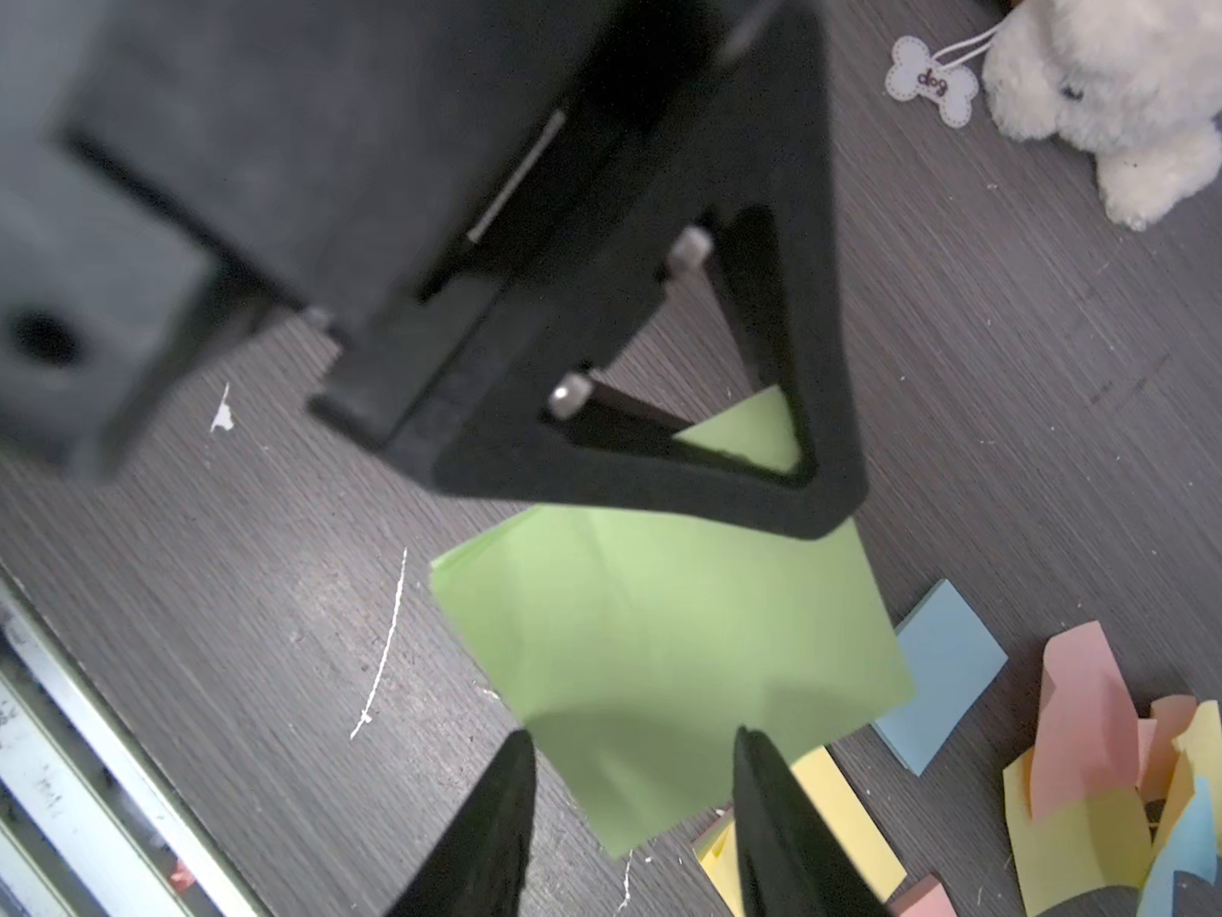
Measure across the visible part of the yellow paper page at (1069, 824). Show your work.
True span: about 6.4 cm
Edges: (1010, 838), (1143, 807)
Span in the image = sqrt((1143 - 1010)^2 + (838 - 807)^2) = 137 px
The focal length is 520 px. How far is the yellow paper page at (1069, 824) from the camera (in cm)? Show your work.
Distance from the camera = focal length * true span / span in the image = 520 * 6.4 / 137 = 24.3 cm
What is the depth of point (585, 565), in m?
0.093
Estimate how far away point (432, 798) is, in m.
0.227
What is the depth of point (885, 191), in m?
0.287
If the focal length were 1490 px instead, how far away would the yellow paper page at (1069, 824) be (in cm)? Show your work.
Distance from the camera = focal length * true span / span in the image = 1490 * 6.4 / 137 = 69.6 cm
